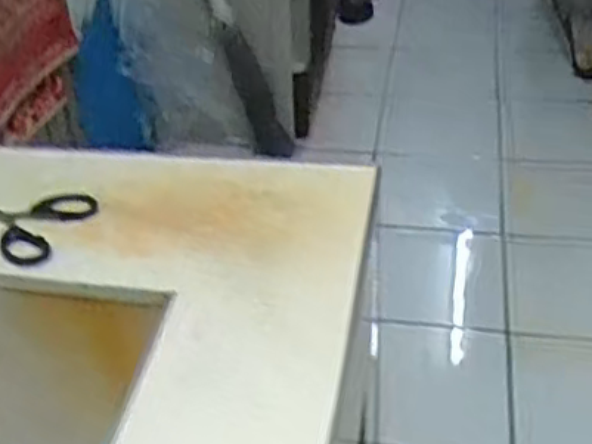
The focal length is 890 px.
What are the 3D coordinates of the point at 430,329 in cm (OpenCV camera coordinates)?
(29.5, 23.7, 199.8)

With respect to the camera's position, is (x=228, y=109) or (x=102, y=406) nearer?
(x=102, y=406)

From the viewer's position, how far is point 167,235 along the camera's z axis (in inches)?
26.91

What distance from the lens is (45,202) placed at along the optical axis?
73.1cm

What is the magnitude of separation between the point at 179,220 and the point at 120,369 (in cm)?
12.5

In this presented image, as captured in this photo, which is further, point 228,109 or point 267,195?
point 228,109

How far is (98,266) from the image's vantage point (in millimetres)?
668

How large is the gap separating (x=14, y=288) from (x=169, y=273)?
0.392 feet

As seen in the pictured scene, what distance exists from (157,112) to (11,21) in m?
0.79

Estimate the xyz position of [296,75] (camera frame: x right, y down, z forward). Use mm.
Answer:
(-1, -424, 2576)

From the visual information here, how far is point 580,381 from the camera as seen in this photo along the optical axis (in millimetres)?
1754

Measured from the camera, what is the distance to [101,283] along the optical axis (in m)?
0.66

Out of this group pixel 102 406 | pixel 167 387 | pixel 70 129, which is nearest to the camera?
pixel 167 387

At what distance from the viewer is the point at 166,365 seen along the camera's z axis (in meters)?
0.61

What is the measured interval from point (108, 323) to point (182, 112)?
1.82 m

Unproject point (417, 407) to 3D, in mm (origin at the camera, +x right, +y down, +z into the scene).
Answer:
(267, 412, 2012)

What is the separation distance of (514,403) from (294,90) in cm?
119.6

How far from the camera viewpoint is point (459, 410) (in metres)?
2.02

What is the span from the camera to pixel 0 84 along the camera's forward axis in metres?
1.66

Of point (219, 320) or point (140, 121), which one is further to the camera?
point (140, 121)

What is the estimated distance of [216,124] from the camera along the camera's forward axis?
246.0 centimetres

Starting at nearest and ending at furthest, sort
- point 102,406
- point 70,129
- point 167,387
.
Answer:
point 167,387 → point 102,406 → point 70,129

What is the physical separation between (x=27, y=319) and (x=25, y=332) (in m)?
0.02
